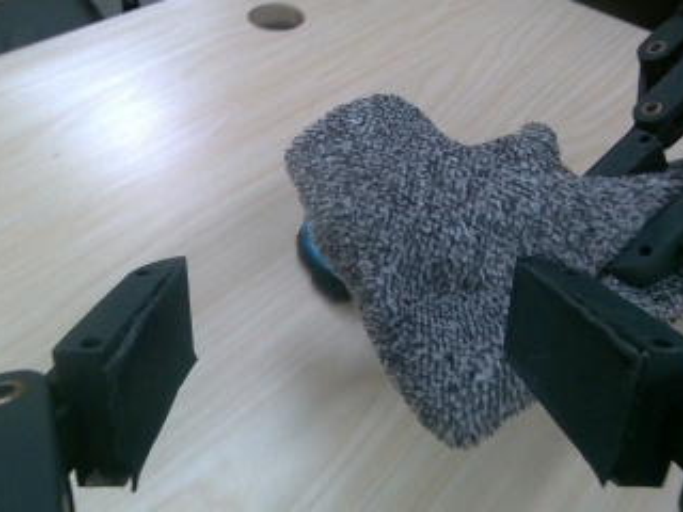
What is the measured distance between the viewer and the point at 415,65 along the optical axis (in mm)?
369

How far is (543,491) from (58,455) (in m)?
0.20

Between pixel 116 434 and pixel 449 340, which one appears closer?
pixel 116 434

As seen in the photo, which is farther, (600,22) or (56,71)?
(600,22)

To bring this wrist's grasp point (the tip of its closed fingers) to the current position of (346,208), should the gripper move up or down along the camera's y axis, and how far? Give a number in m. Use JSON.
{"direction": "up", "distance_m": 0.023}

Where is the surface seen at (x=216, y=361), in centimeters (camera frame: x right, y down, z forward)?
(-5.7, 4.8, 20.7)

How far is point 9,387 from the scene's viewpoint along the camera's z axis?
0.201 ft

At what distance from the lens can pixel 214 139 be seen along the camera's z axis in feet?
0.96

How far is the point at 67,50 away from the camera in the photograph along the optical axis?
33.5 centimetres

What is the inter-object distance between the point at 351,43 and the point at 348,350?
27.0 centimetres

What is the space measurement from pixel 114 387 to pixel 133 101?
0.29 metres

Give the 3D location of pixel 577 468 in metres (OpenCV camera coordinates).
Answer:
(0.097, 0.088, 0.200)

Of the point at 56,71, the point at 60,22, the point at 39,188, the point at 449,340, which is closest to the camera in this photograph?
the point at 449,340

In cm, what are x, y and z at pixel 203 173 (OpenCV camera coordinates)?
(-8.3, -5.0, 27.5)

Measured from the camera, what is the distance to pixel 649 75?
165mm

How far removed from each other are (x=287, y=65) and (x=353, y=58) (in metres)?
0.05

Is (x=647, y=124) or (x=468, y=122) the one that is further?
(x=468, y=122)

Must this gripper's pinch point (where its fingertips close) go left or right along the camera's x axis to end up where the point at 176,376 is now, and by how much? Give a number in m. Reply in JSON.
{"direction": "left", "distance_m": 0.032}

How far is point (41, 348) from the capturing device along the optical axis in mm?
199

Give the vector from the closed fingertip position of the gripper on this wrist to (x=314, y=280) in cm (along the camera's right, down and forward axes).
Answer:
(-1.4, 0.5, 12.5)

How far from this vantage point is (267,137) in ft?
0.99

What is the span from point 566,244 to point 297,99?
232 millimetres

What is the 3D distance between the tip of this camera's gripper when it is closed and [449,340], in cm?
4.5

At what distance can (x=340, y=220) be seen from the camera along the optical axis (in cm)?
15.4

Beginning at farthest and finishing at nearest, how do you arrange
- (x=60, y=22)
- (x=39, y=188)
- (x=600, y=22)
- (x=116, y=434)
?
1. (x=60, y=22)
2. (x=600, y=22)
3. (x=39, y=188)
4. (x=116, y=434)

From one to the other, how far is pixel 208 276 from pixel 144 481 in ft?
0.32

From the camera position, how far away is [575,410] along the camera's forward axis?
0.247 ft
